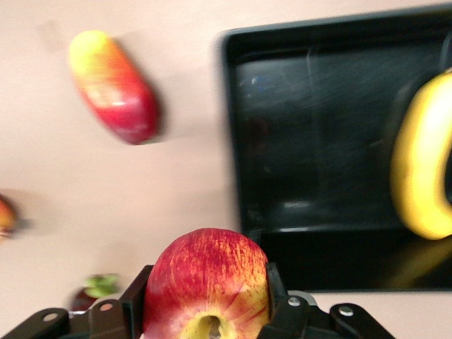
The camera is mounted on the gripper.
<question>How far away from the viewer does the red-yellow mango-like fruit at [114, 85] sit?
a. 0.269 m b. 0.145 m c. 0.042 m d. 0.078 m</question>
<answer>a. 0.269 m</answer>
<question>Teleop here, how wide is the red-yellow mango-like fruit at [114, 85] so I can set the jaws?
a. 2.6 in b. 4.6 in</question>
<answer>a. 2.6 in</answer>
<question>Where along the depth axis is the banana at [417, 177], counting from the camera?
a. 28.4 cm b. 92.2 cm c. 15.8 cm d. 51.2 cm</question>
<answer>a. 28.4 cm</answer>
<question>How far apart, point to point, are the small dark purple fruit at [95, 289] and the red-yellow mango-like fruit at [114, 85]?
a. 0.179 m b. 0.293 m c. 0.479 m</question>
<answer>b. 0.293 m</answer>
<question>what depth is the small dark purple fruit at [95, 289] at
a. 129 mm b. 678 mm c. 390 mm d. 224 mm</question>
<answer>c. 390 mm</answer>
